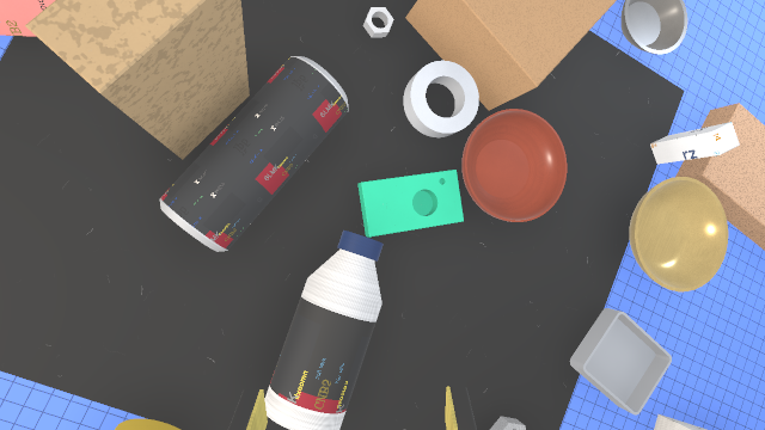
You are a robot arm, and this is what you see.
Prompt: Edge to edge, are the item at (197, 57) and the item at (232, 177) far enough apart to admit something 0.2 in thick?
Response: Yes.

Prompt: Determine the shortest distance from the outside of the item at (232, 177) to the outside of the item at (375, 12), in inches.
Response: About 2.4 in.

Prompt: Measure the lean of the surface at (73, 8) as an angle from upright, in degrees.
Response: About 90°.

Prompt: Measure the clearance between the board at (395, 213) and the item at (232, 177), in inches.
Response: About 1.6 in.

